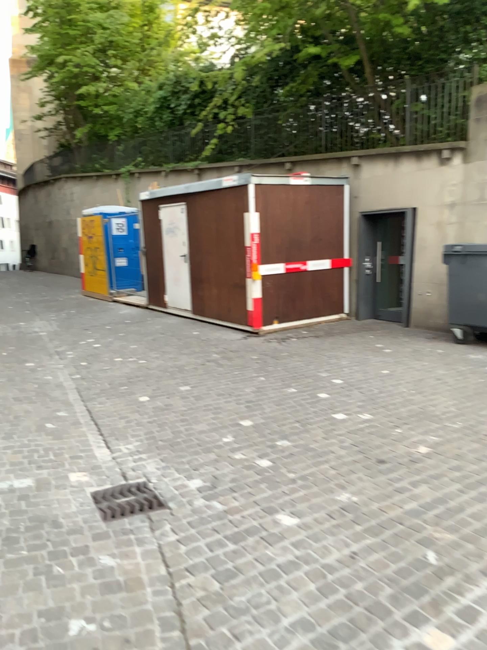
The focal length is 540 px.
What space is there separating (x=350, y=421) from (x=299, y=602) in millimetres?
2320

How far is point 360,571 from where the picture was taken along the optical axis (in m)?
2.47

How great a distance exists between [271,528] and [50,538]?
115cm

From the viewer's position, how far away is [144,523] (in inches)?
118

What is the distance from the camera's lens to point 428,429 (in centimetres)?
422

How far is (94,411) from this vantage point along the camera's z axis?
16.1ft

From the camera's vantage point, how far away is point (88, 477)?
361cm

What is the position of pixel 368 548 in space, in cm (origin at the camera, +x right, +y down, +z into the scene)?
(60, 110, 264)

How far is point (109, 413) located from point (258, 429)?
1.41 metres

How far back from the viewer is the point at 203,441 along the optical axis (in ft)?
13.8

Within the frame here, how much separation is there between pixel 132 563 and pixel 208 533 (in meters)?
0.45

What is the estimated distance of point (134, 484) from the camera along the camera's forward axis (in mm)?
3506

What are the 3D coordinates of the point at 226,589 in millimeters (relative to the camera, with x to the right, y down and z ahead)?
(-83, 1174, 2381)

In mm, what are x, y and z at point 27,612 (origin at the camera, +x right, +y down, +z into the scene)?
(-892, 1188, 2219)

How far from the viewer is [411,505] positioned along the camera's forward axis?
9.99 ft

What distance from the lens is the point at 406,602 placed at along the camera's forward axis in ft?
7.38
